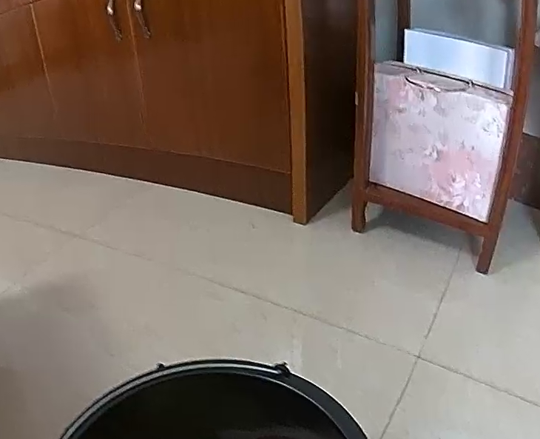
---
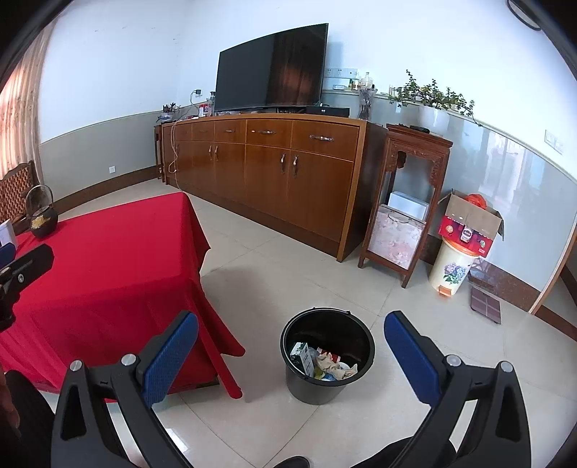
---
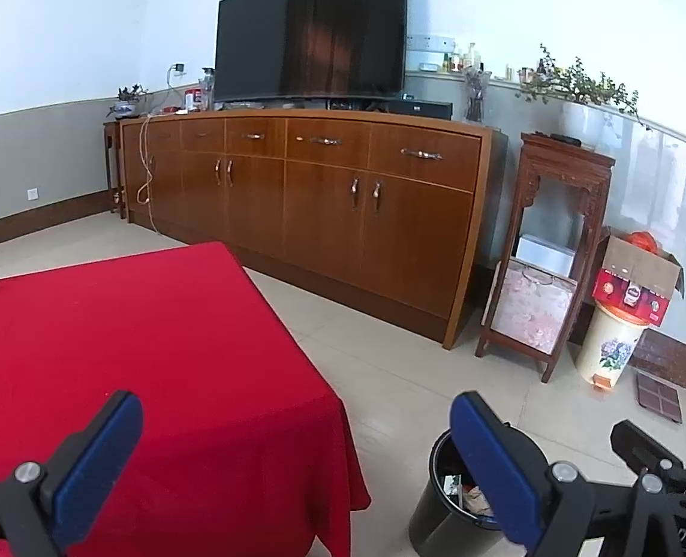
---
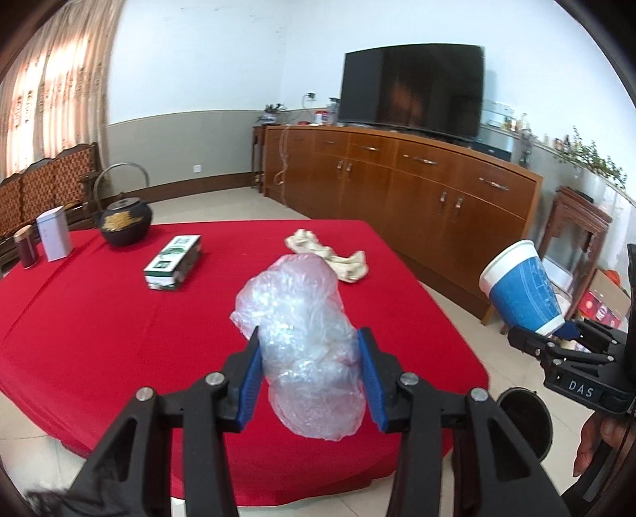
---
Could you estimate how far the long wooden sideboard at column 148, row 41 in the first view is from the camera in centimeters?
It's about 95 centimeters away.

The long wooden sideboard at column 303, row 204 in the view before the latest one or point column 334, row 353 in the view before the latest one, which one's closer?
Point column 334, row 353 in the view before the latest one, I think.

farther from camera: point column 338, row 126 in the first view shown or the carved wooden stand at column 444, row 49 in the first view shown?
The farther one is point column 338, row 126 in the first view shown.

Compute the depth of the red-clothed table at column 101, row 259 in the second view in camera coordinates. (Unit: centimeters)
Depth: 37 centimeters.

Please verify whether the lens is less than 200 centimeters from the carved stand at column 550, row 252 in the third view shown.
yep

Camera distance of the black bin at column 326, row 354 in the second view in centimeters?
That's 57 centimeters.

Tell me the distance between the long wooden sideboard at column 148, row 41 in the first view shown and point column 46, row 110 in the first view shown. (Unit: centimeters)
Straight line: 50 centimeters.

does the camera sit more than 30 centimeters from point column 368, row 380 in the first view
yep

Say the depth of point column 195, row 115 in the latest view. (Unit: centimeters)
It's 199 centimeters away.

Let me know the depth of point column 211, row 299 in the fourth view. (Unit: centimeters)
Roughly 33 centimeters.

